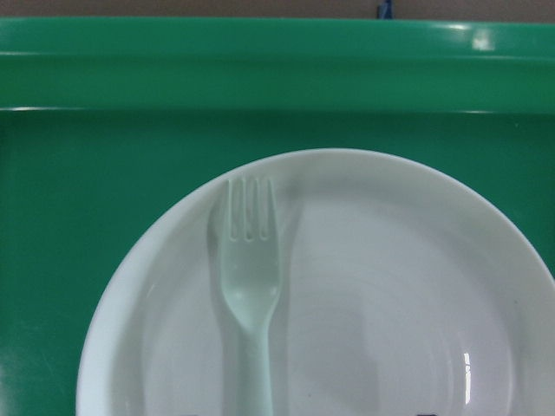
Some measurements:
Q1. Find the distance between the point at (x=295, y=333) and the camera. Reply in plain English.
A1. In camera coordinates, the point at (x=295, y=333) has a depth of 16.1 centimetres.

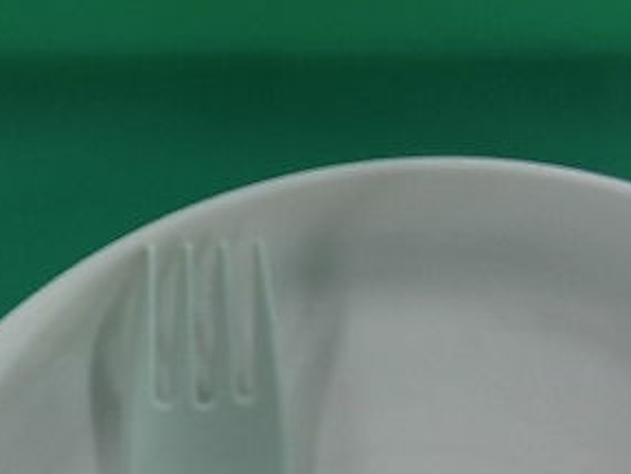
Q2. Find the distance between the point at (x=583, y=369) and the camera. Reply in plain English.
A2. In camera coordinates, the point at (x=583, y=369) has a depth of 15.5 centimetres.

